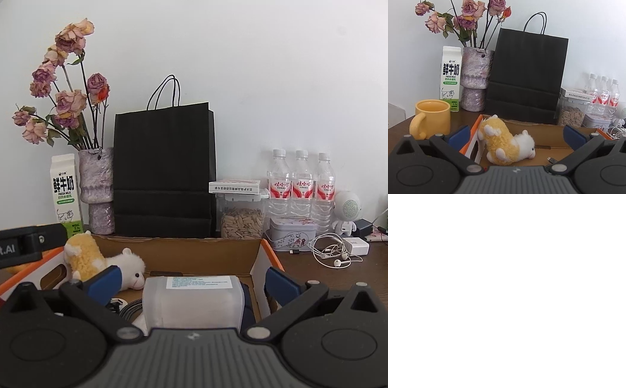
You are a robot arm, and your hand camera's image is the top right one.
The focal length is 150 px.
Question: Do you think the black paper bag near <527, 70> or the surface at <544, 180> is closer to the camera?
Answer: The surface at <544, 180>.

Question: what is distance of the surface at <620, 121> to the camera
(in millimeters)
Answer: Approx. 537 mm.

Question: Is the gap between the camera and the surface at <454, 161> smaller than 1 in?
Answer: No.

